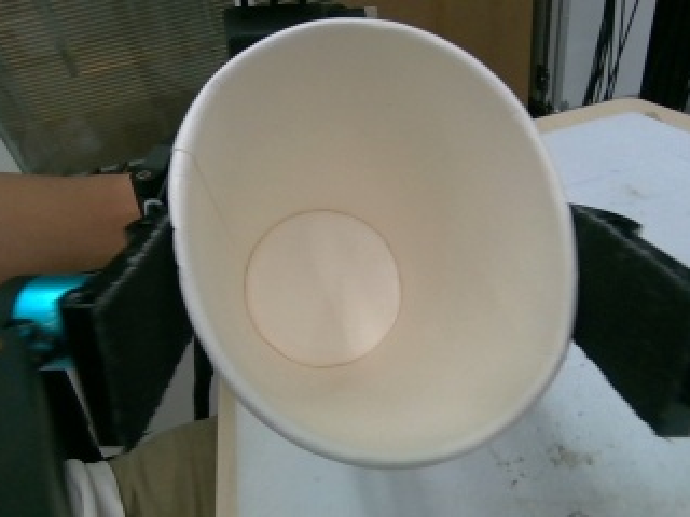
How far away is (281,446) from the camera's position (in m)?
0.278

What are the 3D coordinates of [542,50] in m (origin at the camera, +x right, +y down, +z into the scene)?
(0.794, -0.839, 1.888)

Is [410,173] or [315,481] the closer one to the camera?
[410,173]

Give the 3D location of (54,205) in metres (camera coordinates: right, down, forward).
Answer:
(-0.213, -0.039, 0.339)

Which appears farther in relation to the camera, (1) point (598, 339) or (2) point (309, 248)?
(2) point (309, 248)

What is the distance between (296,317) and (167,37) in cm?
200.2

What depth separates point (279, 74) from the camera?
3.95 inches

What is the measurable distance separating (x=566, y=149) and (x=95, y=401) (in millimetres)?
564

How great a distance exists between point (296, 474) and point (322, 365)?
136 mm

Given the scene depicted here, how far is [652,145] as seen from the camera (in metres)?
0.504

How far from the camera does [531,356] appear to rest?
3.79 inches

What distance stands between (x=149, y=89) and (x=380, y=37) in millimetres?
2072

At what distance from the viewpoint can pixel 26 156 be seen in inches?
73.80

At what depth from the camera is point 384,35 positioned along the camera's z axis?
0.101 metres

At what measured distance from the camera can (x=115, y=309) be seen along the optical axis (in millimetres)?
69

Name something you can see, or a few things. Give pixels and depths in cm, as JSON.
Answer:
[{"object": "cup", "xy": [324, 285], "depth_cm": 16.4}]

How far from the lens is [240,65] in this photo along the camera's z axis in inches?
3.64

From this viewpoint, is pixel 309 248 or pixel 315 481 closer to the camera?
pixel 309 248
